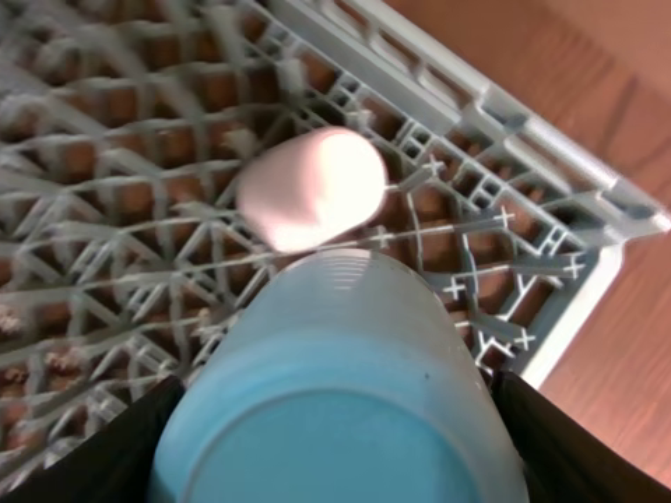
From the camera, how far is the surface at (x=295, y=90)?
About 30.7 centimetres from the camera.

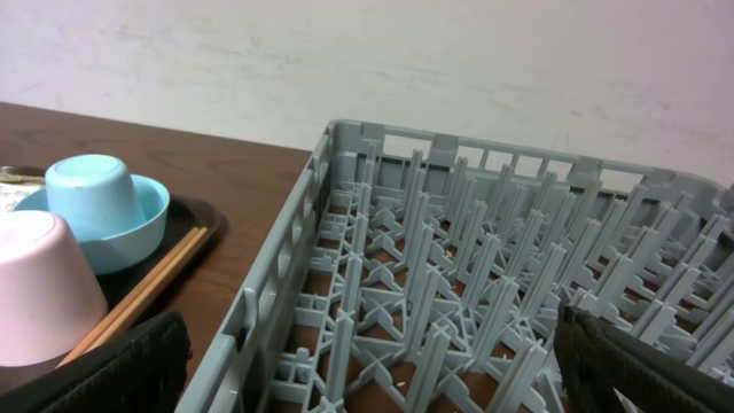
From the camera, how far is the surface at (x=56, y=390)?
About 6.0 centimetres from the camera.

